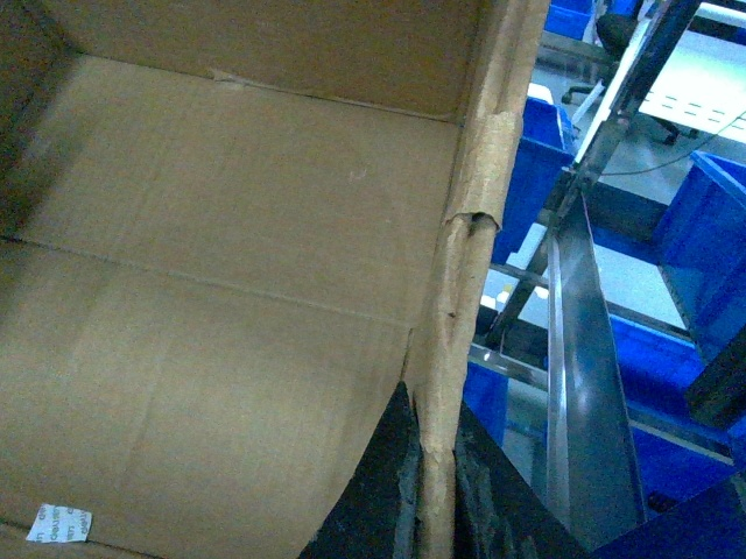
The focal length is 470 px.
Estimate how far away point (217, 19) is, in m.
0.280
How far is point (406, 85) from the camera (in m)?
0.295
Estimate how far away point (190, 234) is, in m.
0.290
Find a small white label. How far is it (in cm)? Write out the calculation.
Pixel: (57, 519)
Edge pixels: (34, 522), (90, 529)
Span in the image = sqrt((90 - 34)^2 + (529 - 522)^2) = 56 px
Physical span: about 2.8 cm
Depth = focal length * physical span / span in the image = 470 * 2.8 / 56 = 23.5 cm
